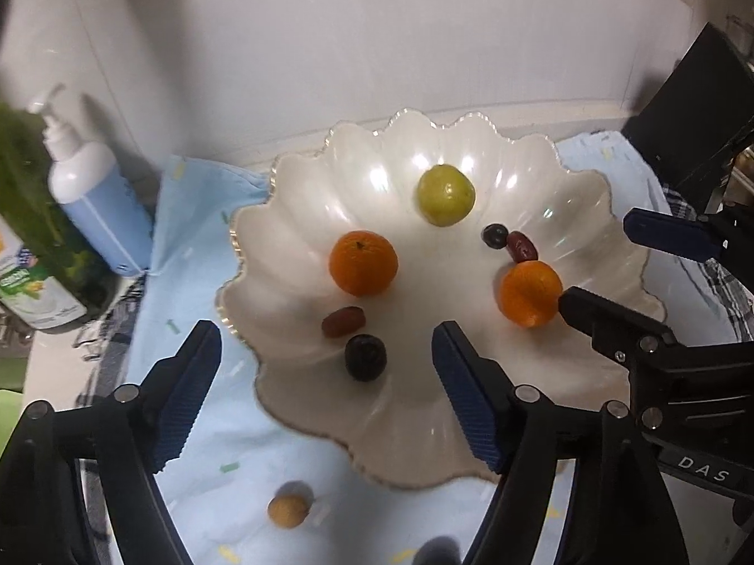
1. Is it wrong to say that the green fruit seen at (445, 194) sits left of the small tan fruit seen at (289, 509) from the camera's point of view?
yes
2. Reading the scene right to left like a line of text, which comes first, the blueberry seen at (495, 236) or the dark plum seen at (365, 357)?
the blueberry
3. If the dark plum seen at (365, 357) were mistakenly moved to exactly where the white-and-blue pump bottle seen at (100, 203) is, would it shift to the right or left?
left
4. Which side of the blueberry seen at (495, 236), left or right in the camera view, faces away from the white-and-blue pump bottle seen at (100, 203)?
right
